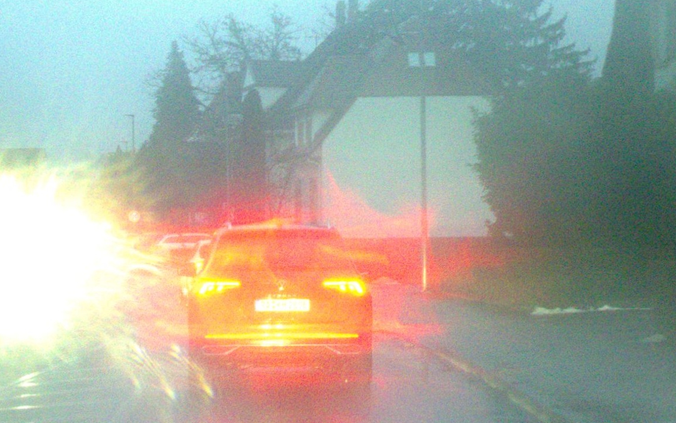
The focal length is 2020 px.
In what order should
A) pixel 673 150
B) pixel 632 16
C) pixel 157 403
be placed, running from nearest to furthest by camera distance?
1. pixel 157 403
2. pixel 673 150
3. pixel 632 16

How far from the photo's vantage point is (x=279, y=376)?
61.2 feet

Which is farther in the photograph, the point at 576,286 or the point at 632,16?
the point at 632,16

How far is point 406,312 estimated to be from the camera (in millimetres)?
18813

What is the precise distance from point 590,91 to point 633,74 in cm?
624

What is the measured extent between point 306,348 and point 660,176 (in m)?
16.0

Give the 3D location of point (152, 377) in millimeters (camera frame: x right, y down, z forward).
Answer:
(-1712, 1524, 18655)

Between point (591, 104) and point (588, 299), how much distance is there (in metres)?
3.33

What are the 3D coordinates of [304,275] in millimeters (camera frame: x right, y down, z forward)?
(-306, 584, 18733)

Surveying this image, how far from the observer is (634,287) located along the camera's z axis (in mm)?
34398

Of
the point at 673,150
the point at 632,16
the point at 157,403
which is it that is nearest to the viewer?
the point at 157,403

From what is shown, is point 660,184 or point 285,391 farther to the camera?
point 660,184

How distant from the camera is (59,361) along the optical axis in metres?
12.0

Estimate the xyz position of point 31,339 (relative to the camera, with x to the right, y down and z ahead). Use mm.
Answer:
(-1807, 749, 11947)

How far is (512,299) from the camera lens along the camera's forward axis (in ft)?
123

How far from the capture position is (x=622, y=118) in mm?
34016

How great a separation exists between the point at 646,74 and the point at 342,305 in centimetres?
2305

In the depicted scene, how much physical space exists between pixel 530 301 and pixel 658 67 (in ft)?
23.4

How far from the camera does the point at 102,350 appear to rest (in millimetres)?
18590

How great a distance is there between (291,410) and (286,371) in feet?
1.19

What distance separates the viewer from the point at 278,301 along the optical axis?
740 inches

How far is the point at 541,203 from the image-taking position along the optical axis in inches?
1403

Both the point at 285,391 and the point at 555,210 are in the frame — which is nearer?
the point at 285,391
